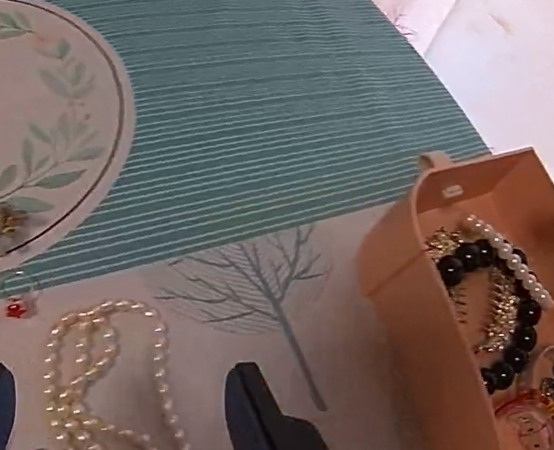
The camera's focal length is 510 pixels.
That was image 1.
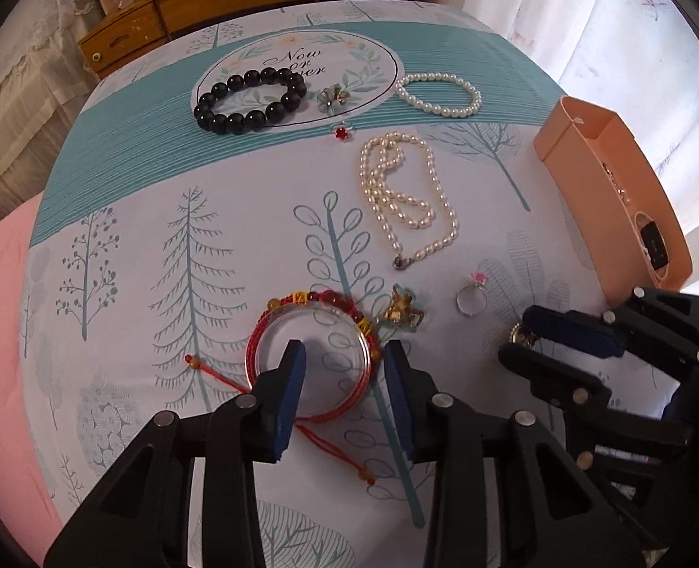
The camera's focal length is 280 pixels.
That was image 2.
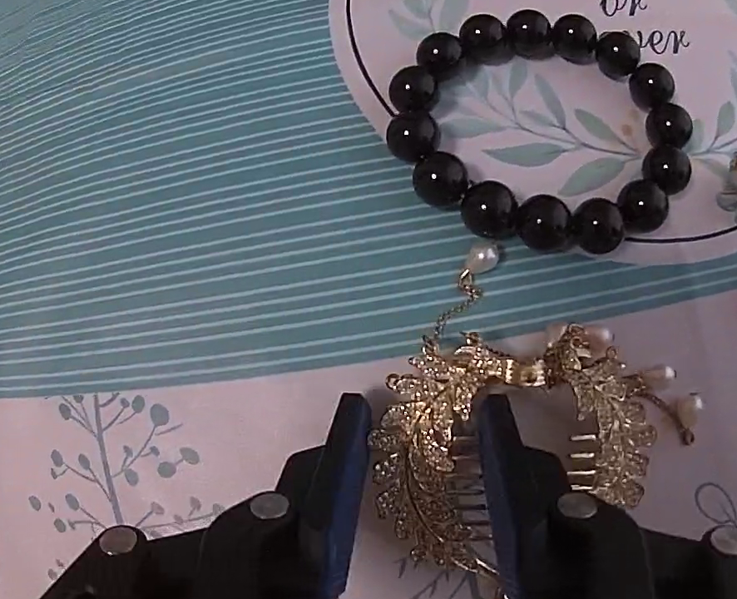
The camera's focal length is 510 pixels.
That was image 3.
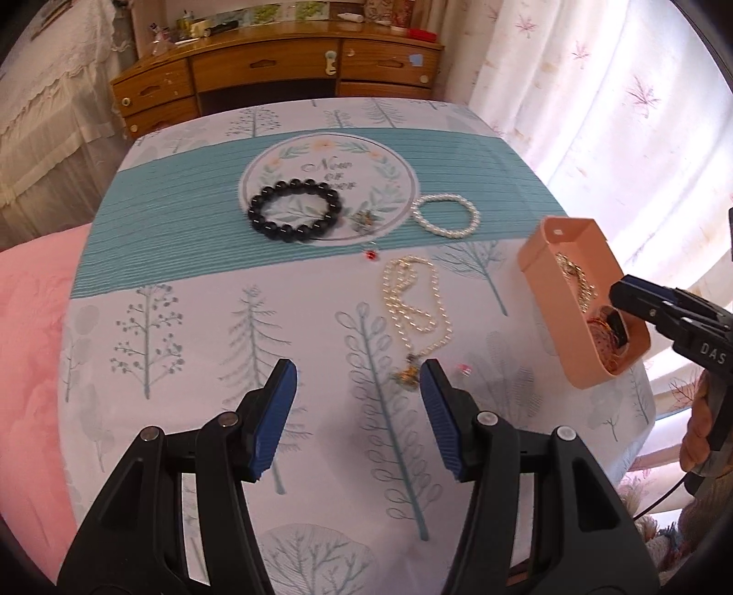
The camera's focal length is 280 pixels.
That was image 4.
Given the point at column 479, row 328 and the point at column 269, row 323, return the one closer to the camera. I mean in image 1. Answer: The point at column 269, row 323.
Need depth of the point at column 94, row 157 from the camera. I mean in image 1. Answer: I'd estimate 230 mm.
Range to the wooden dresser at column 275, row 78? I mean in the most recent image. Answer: The camera is 710 mm from the wooden dresser at column 275, row 78.
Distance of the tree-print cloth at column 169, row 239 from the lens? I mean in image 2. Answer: Its depth is about 147 mm.
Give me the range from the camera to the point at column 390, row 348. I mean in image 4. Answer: Close to 207 mm.
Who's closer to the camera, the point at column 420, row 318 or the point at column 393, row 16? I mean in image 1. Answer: It looks like the point at column 420, row 318 is nearer.
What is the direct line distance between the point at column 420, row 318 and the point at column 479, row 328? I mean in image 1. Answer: Looks like 62 mm.
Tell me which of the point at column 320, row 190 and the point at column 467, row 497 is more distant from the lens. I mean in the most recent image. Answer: I'd go with the point at column 320, row 190.
